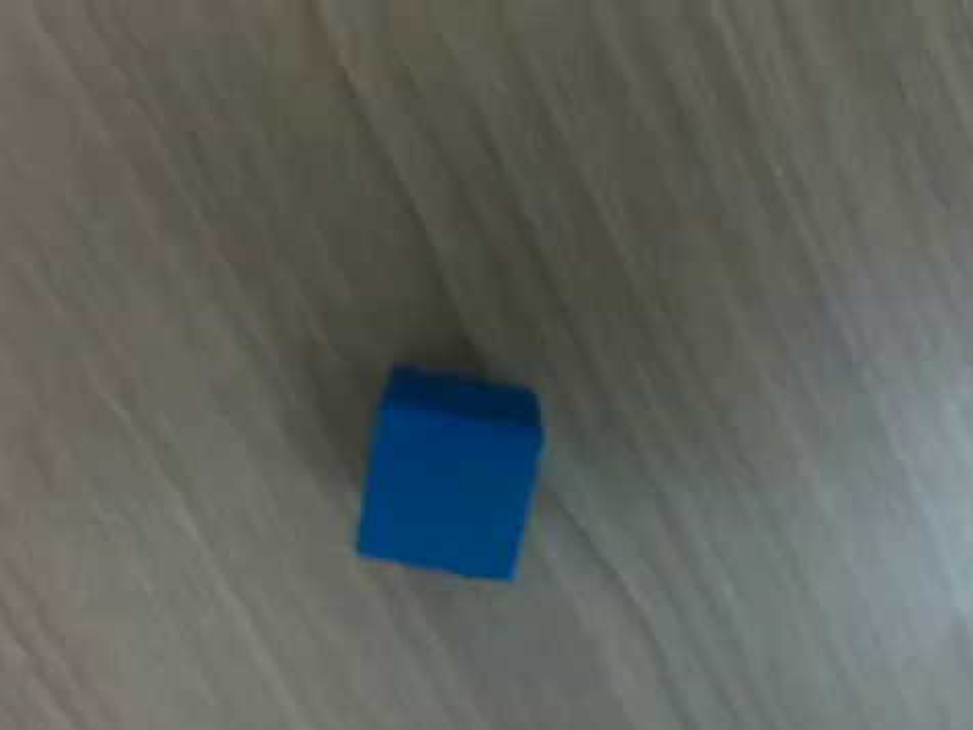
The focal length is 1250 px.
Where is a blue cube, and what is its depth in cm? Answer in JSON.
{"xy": [457, 441], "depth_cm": 18.7}
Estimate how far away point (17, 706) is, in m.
0.229
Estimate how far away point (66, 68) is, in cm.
19.3
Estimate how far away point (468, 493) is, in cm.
19.0
